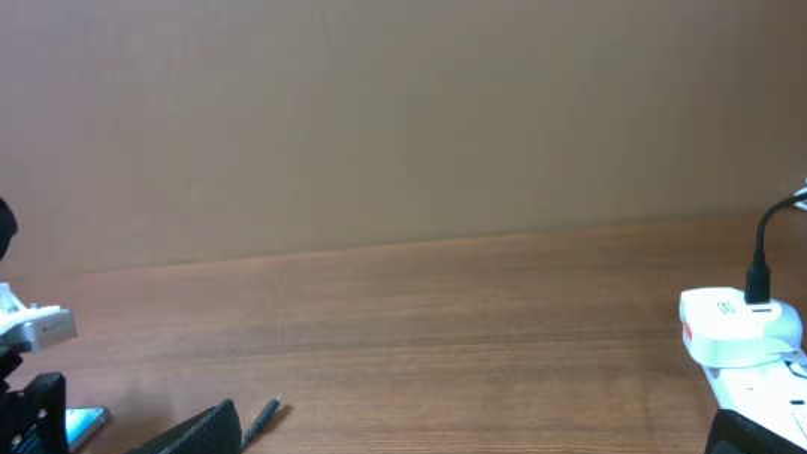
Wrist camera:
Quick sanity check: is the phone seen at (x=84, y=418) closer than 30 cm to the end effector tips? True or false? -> false
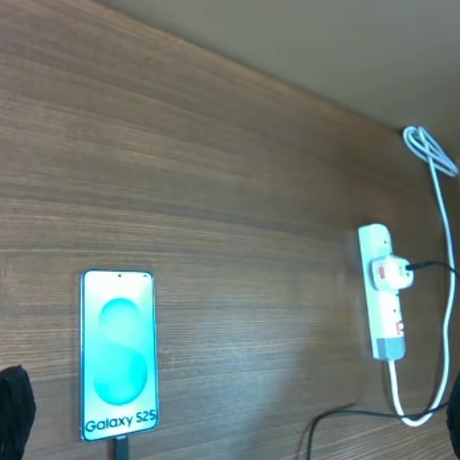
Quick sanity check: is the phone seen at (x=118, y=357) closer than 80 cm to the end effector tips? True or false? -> true
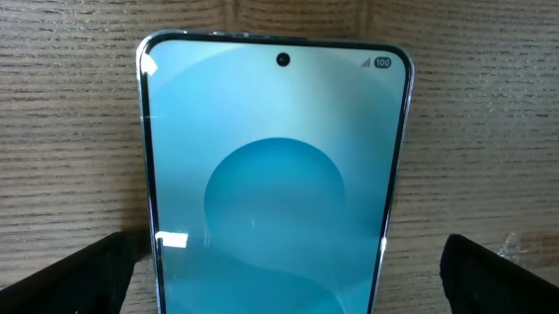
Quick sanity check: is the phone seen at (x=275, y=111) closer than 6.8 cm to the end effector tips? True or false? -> true
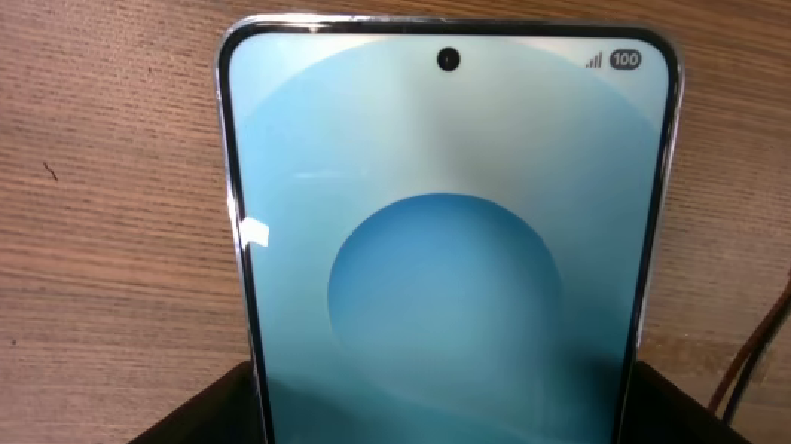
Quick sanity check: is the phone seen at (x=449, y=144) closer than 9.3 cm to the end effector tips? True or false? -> true
